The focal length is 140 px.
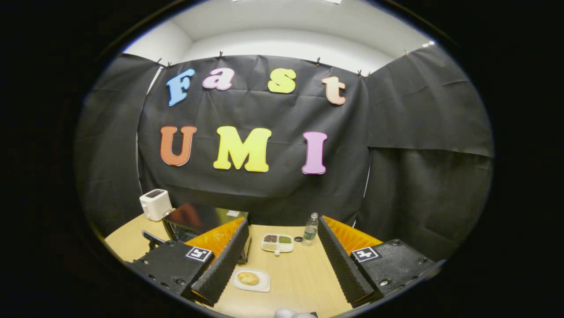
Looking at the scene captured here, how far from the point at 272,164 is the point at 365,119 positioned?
0.805m

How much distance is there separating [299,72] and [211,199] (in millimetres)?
1205

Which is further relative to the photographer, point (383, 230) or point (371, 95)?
point (371, 95)

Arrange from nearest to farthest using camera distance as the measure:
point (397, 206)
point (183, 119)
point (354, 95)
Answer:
1. point (397, 206)
2. point (183, 119)
3. point (354, 95)

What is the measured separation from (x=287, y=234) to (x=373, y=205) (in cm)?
62.6

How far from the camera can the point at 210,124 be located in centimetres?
77.7

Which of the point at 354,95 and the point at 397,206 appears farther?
the point at 354,95

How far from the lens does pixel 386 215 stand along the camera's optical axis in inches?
25.70

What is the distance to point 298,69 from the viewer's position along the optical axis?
0.878 meters

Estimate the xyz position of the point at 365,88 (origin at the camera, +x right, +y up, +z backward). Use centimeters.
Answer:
(71.1, 71.3, -91.2)

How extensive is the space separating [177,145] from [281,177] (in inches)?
28.73

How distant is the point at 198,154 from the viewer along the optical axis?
2.509 feet

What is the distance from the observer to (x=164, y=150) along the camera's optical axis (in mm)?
700

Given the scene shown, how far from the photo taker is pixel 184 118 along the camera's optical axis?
72.7cm

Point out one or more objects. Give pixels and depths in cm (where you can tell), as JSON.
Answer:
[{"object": "oven", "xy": [198, 221], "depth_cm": 43.8}, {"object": "bun", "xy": [248, 278]}, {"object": "small dark cap", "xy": [298, 239], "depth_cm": 65.8}]

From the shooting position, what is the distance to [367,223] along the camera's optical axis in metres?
0.799

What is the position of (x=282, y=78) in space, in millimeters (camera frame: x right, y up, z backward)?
(-6, 681, -862)

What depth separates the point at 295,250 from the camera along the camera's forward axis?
0.566 m
